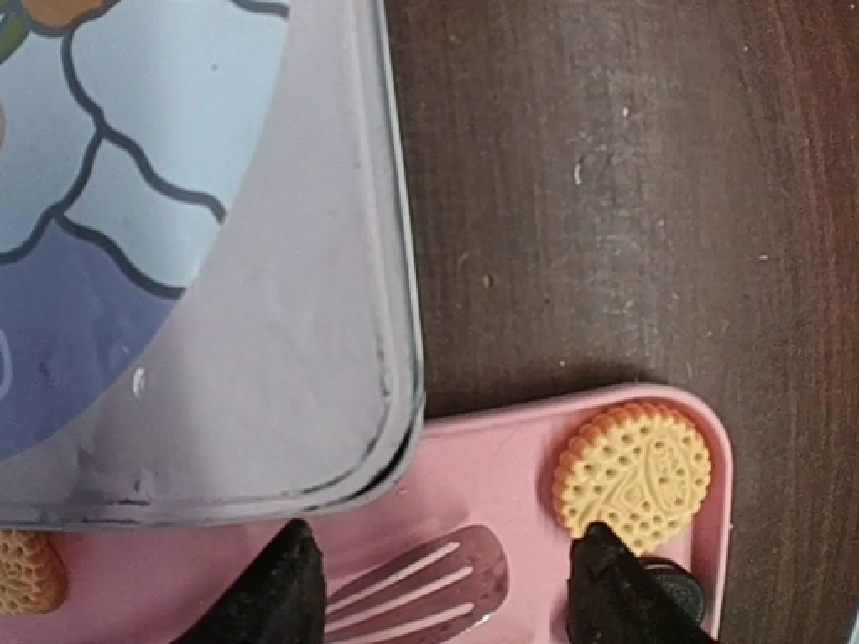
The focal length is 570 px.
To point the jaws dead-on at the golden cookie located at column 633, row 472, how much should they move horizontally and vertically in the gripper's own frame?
Right 51 mm, down 25 mm
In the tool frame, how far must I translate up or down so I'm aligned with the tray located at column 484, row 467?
Down 26 mm
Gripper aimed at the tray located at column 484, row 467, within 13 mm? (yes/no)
No
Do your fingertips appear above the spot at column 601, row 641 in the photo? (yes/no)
Yes
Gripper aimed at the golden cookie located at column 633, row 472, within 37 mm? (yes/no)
No
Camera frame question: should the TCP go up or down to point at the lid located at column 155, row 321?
Up
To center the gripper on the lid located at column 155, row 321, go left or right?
Left
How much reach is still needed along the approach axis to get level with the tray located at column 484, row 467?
About 48 mm
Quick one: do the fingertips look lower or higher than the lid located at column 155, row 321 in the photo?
Lower
